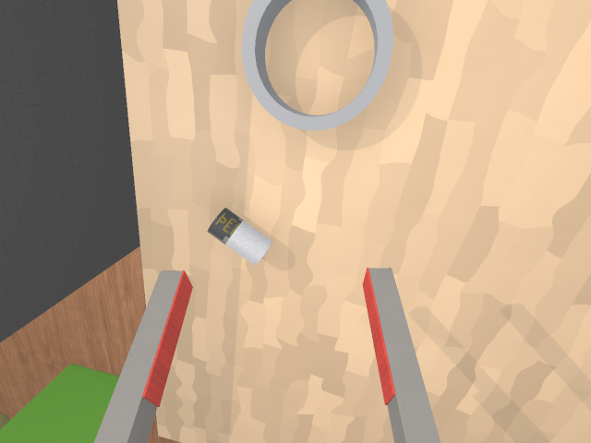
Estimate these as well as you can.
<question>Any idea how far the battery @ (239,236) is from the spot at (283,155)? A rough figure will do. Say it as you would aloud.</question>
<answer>Seven centimetres.</answer>
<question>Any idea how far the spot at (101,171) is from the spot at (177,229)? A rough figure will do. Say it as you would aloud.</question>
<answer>Fifty-five centimetres.</answer>
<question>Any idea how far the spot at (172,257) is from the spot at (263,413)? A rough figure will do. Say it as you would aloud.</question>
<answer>Twenty-three centimetres.</answer>
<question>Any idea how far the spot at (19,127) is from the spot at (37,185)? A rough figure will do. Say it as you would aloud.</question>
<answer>Ten centimetres.</answer>
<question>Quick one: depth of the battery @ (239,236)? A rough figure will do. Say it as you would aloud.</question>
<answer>Twenty-four centimetres.</answer>
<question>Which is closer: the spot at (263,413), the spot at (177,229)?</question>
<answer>The spot at (177,229).</answer>
